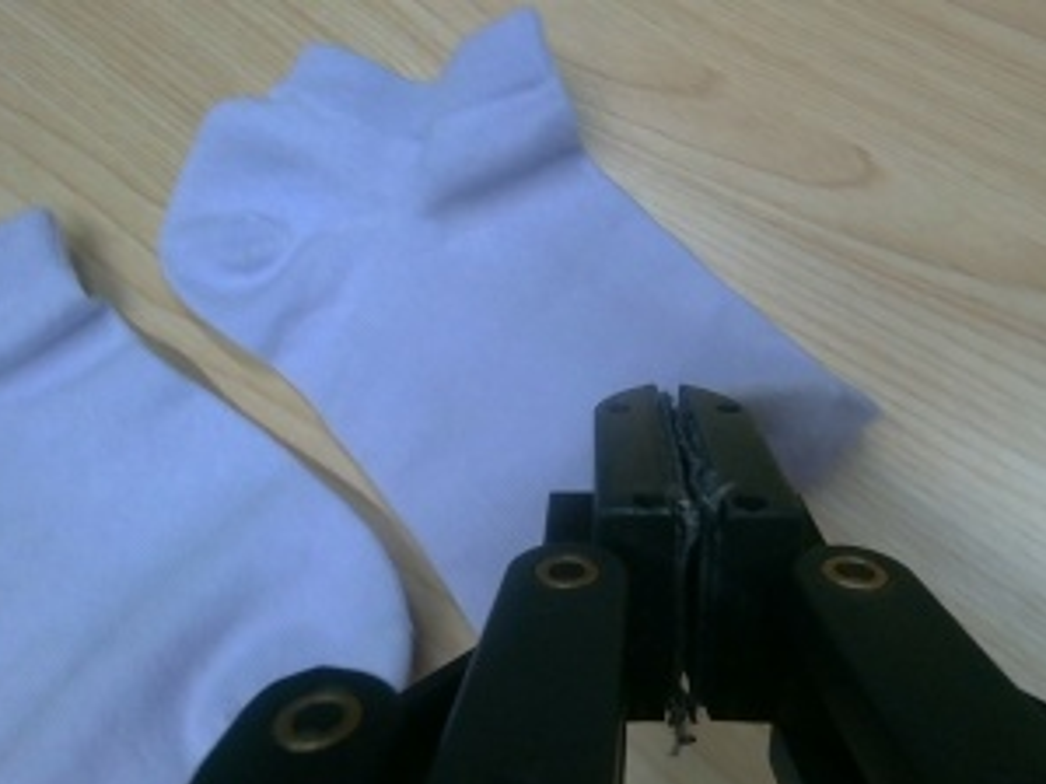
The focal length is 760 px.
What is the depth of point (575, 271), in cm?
16.5
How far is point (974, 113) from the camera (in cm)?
16.9
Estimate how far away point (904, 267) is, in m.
0.16
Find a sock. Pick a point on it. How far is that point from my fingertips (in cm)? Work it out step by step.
Where the fingertips would meet: at (649, 478), depth ≈ 11.2 cm
Sock: at (407, 243), depth ≈ 16.7 cm
Forward = object depth - fingertip depth = 16.7 - 11.2 = 5.5 cm
Right of the fingertips ≈ -4.9 cm
Down from the fingertips ≈ -4.8 cm
Total distance = √(forward² + right² + down²) = √(5.5² + (-4.9)² + (-4.8)²) = 8.8 cm
